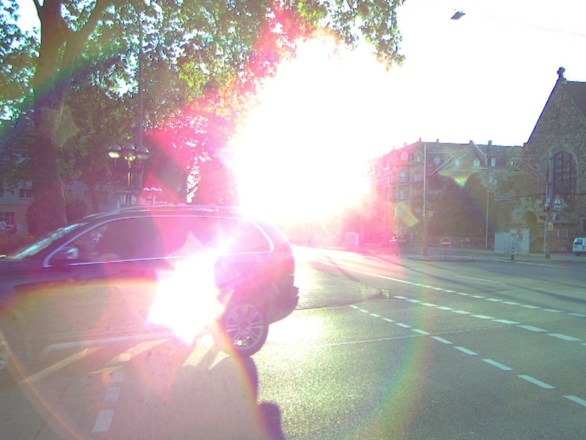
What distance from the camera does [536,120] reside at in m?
71.2

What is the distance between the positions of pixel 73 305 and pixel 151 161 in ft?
153

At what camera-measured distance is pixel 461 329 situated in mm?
8299

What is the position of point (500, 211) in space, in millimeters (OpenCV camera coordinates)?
(29931, -1164, 78301)

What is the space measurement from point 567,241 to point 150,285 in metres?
67.7

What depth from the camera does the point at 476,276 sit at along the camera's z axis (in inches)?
764

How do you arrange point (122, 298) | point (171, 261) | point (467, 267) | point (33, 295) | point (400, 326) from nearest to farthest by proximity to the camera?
point (33, 295), point (122, 298), point (171, 261), point (400, 326), point (467, 267)

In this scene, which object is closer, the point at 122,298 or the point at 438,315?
the point at 122,298

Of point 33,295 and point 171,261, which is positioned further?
point 171,261

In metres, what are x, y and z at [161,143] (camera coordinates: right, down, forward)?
(-12.75, -7.12, 48.68)

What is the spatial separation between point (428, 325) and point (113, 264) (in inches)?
213

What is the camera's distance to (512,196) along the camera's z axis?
69.7m

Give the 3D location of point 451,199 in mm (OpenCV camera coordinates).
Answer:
(23261, -2856, 78892)

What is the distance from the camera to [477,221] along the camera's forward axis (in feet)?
251

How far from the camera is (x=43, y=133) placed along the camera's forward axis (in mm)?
12761

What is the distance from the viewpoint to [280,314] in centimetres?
649

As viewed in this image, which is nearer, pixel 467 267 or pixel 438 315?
pixel 438 315

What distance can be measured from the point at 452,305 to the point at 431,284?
506cm

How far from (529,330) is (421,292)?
18.5 feet

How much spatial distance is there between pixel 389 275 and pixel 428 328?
10.9 m

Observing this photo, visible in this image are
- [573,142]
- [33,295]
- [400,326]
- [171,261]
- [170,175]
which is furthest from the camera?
[573,142]

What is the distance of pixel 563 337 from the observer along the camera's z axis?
793cm

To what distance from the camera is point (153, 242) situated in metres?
7.09
